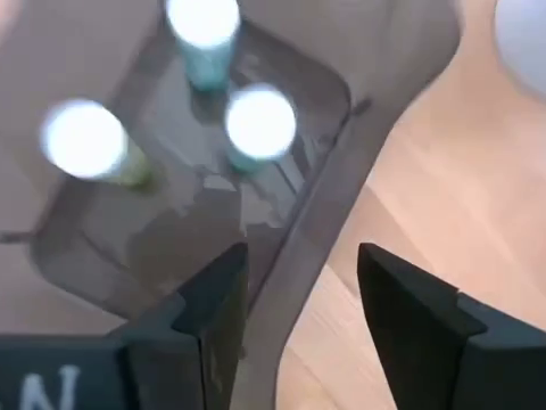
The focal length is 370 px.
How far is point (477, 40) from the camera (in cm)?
24.3
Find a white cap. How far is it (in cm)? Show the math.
Position in the image: (82, 130)
Edges: (63, 171), (104, 107)
Apparent size = √((104 − 63)² + (171 − 107)²) = 76 px
Real size ≈ 2.8 cm
Depth = focal length × real size ÷ apparent size = 370 × 2.8 ÷ 76 = 13.6 cm
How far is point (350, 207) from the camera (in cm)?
22.2
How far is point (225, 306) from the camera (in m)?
0.077
